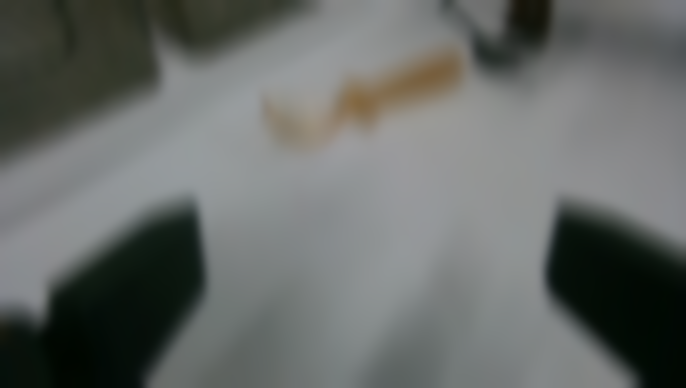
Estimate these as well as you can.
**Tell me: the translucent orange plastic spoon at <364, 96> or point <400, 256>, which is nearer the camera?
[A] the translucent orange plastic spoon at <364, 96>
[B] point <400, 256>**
[B]

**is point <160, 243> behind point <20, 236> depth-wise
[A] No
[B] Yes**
[A]

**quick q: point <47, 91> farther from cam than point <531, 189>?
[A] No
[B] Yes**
[A]

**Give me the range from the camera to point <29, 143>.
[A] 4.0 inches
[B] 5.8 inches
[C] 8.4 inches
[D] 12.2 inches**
[B]

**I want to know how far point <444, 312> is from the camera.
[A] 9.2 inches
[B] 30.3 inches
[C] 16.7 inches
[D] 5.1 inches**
[D]

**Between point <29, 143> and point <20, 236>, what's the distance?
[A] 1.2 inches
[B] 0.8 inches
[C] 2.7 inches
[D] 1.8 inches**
[D]

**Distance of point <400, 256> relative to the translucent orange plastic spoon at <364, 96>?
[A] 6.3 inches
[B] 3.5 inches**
[B]

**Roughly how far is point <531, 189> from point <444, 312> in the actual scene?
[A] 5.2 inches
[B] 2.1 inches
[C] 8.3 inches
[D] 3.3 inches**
[D]

